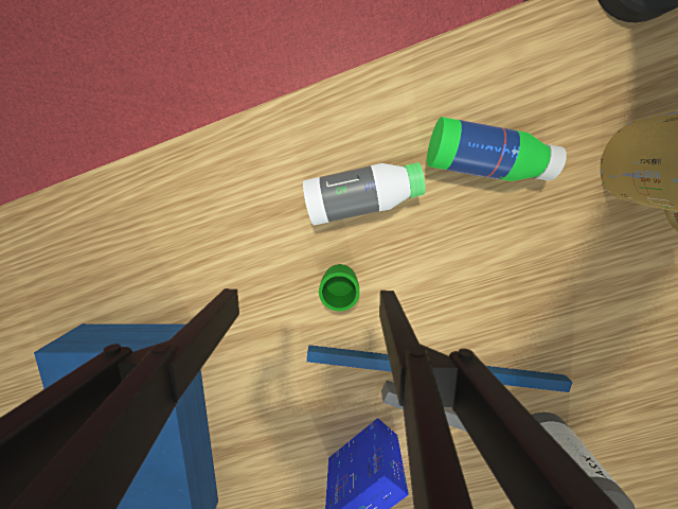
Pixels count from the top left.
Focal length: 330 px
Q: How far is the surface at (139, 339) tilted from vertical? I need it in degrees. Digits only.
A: 0
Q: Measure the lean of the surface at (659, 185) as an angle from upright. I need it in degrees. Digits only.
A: 2
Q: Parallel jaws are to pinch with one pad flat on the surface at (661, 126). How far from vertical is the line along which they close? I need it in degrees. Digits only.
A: 87
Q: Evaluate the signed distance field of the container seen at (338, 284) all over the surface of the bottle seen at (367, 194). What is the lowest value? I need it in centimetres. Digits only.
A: 4.7
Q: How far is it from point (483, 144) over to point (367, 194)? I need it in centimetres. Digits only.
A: 10.4
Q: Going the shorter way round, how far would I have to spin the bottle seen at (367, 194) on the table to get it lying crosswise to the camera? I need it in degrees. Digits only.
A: 12
